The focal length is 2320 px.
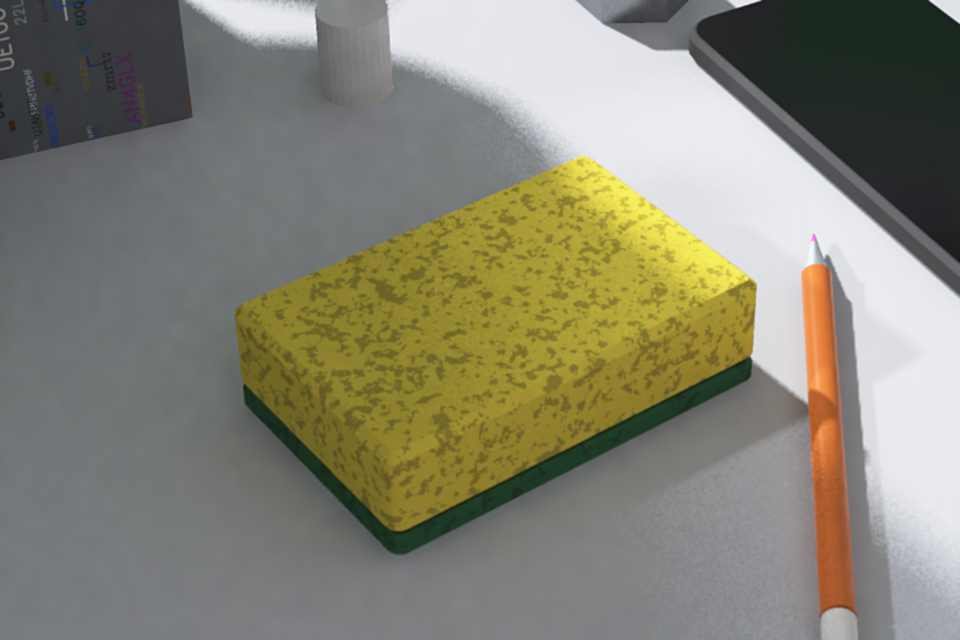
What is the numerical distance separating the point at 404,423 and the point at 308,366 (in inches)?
1.13

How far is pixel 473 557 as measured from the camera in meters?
0.49

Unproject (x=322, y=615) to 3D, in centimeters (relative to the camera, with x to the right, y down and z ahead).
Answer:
(-3.3, 6.2, 48.3)

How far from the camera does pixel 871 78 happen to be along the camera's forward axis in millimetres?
622

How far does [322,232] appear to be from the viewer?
58.7 centimetres

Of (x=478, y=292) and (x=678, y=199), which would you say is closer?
(x=478, y=292)

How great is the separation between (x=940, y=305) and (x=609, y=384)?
0.325 ft

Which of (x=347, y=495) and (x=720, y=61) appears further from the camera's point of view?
(x=720, y=61)

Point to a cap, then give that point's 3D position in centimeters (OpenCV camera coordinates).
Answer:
[354, 51], at (-3.4, -7.2, 62.0)

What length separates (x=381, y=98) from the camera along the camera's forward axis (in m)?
0.63

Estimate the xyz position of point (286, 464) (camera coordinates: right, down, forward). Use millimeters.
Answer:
(-43, 32, 520)

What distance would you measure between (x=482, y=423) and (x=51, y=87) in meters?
0.18

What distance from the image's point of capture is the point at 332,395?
19.42 inches

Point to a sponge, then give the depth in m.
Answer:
(493, 349), 0.504 m

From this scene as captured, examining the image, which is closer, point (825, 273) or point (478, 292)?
point (478, 292)

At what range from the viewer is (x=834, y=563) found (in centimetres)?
48.1

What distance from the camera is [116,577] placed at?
1.618 feet

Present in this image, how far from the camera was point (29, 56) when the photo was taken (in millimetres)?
600

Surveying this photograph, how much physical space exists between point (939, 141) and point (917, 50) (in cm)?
4.4
